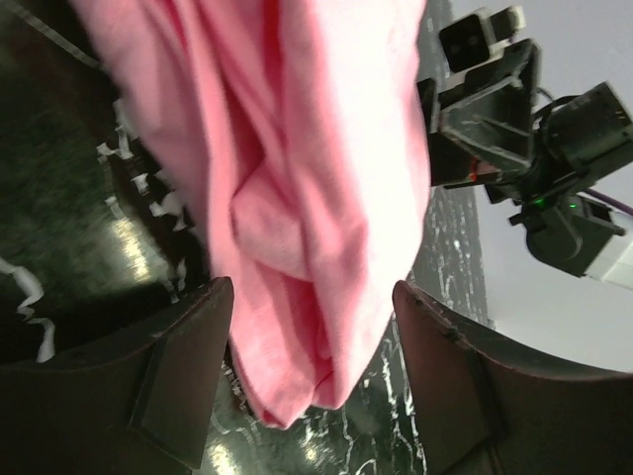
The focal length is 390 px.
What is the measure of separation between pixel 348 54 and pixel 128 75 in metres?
0.078

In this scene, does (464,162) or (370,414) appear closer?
(370,414)

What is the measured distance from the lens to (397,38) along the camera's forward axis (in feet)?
0.682

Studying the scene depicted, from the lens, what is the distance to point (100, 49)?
0.395 feet

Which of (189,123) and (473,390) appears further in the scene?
(189,123)

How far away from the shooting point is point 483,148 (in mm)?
254

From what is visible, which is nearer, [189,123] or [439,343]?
[439,343]

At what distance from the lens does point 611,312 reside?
688mm

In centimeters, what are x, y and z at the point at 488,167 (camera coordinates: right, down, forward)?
(13.3, -5.7, 30.0)

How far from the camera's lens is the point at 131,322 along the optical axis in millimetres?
128

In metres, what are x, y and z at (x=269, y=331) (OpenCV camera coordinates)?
(-0.022, 0.040, 0.171)

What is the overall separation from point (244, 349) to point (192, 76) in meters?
0.107

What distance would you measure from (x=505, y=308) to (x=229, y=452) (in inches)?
29.39

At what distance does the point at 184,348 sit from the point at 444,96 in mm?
329

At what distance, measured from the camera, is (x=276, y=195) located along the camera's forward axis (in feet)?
0.494

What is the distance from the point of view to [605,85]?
1.028 feet

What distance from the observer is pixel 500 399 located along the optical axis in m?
0.064

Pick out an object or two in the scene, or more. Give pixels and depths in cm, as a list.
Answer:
- pink cloth (297,148): 14.0 cm
